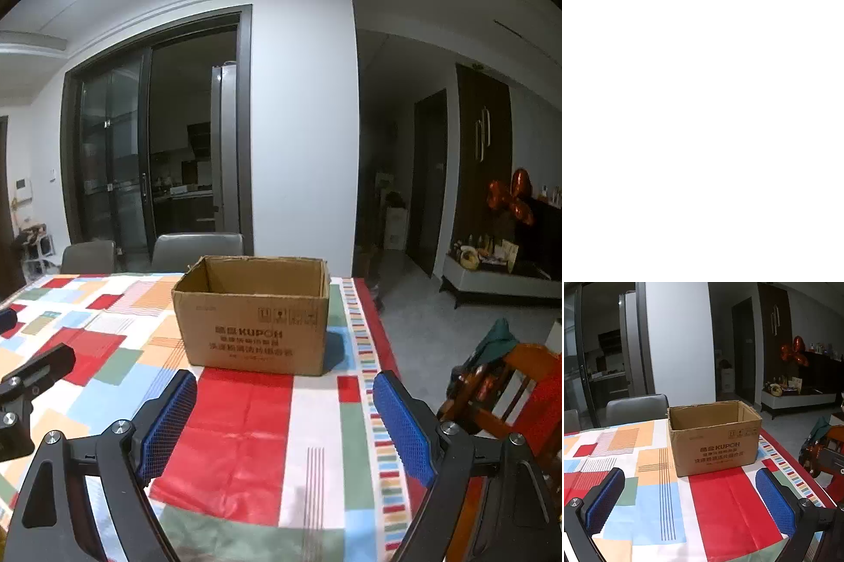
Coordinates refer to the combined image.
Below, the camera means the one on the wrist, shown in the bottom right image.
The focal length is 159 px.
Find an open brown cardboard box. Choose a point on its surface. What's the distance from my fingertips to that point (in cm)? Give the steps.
Where the fingertips would meet: pixel (689, 465), depth ≈ 13.1 cm
Open brown cardboard box: pixel (715, 452), depth ≈ 39.5 cm
Ahead = object depth − fingertip depth = 39.5 − 13.1 = 26.4 cm
Right of the fingertips ≈ 6.5 cm
Down from the fingertips ≈ 3.8 cm
Straight-line distance = √(ahead² + right² + down²) = √(26.4² + 6.5² + 3.8²) = 27.5 cm
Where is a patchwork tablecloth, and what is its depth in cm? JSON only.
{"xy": [650, 506], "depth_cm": 33.1}
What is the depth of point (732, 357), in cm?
350.6
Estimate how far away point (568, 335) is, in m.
1.14
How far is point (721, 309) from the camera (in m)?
3.03
